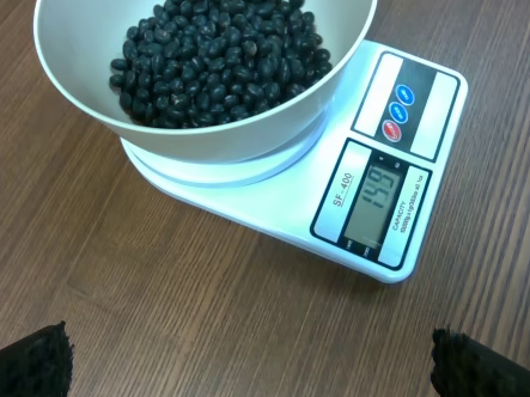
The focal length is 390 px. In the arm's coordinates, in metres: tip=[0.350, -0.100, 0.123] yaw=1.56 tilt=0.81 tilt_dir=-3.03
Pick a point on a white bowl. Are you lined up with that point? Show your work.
White bowl: pixel (83, 24)
Going straight down, the gripper lands at: (288, 352)
Error right in the picture: about -0.108 m
Error up in the picture: about 0.171 m
Picture right, in the arm's axes = (cos(yaw), sin(yaw)) = (cos(1.56), sin(1.56)) = (0.011, 1.000)
Picture up, in the arm's axes = (-sin(yaw), cos(yaw)) = (-1.000, 0.011)
Move = error right * picture right + error up * picture up = -0.108 * (0.011, 1.000) + 0.171 * (-1.000, 0.011) = (-0.172, -0.106) m
Goal = tip + move = (0.350, -0.100) + (-0.172, -0.106) = (0.178, -0.206) m
Distance to move = sqrt((-0.172)^2 + (-0.106)^2) = 0.202 m
Lined up (within 0.02 m)? 0.202 >= 0.02, so no
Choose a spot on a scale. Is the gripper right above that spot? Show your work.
Scale: pixel (335, 194)
Going straight down, the gripper lands at: (288, 352)
Error right in the picture: about 0.030 m
Error up in the picture: about 0.088 m
Picture right, in the arm's axes = (cos(yaw), sin(yaw)) = (cos(1.56), sin(1.56)) = (0.011, 1.000)
Picture up, in the arm's axes = (-sin(yaw), cos(yaw)) = (-1.000, 0.011)
Move = error right * picture right + error up * picture up = 0.030 * (0.011, 1.000) + 0.088 * (-1.000, 0.011) = (-0.088, 0.031) m
Goal = tip + move = (0.350, -0.100) + (-0.088, 0.031) = (0.262, -0.069) m
Distance to move = sqrt((-0.088)^2 + 0.031^2) = 0.093 m
Lined up (within 0.02 m)? 0.093 >= 0.02, so no
